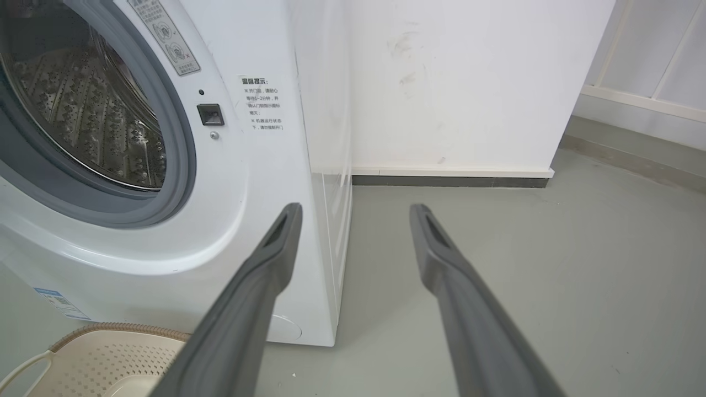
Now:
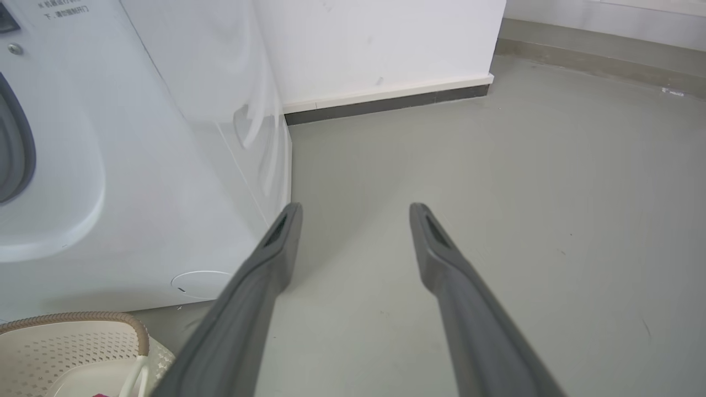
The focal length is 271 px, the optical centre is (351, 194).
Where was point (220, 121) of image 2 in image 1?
[327, 196]
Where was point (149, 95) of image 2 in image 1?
[299, 181]
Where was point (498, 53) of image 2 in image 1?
[561, 147]
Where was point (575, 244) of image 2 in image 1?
[631, 362]
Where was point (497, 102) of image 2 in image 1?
[555, 197]
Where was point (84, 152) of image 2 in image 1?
[227, 205]
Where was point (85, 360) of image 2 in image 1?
[144, 370]
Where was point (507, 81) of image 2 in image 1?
[567, 177]
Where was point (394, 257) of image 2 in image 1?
[440, 336]
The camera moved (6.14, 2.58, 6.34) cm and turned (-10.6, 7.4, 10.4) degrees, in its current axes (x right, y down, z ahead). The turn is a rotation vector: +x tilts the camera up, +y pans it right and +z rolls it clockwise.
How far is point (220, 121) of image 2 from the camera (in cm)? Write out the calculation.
In image 1: (327, 196)
Lens distortion: small
With the camera's turn undone = (327, 196) rotated by (10.6, -7.4, -10.4) degrees = (287, 153)
Parallax in x = 287 - 220 = 67 px
Pixels from centre = 287 - 351 = -64 px
Depth = (focal length * move right - pixels from centre * move ahead) / parallax = (271 * 6.14 - (-64) * 6.34) / 67 = (1663.94 - (-405.76)) / 67 = 2069.7 / 67 = 30.9 cm
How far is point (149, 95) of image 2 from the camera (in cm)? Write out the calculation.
In image 1: (299, 181)
Lens distortion: small
With the camera's turn undone = (299, 181) rotated by (10.6, -7.4, -10.4) degrees = (254, 142)
Parallax in x = 254 - 149 = 105 px
Pixels from centre = 254 - 351 = -97 px
Depth = (focal length * move right - pixels from centre * move ahead) / parallax = (271 * 6.14 - (-97) * 6.34) / 105 = (1663.94 - (-614.98)) / 105 = 2278.92 / 105 = 21.7 cm
